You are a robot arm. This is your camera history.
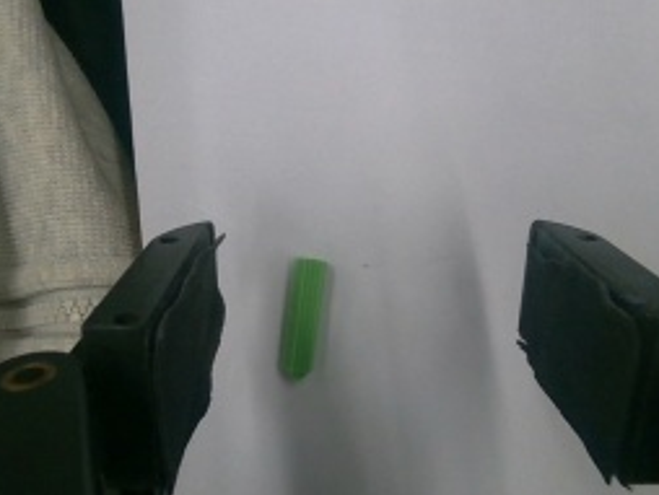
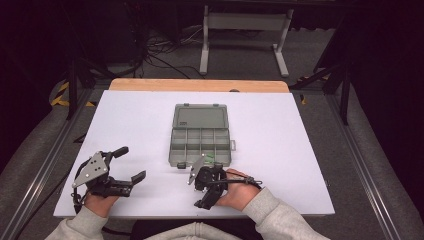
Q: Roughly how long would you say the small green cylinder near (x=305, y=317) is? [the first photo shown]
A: 26 mm
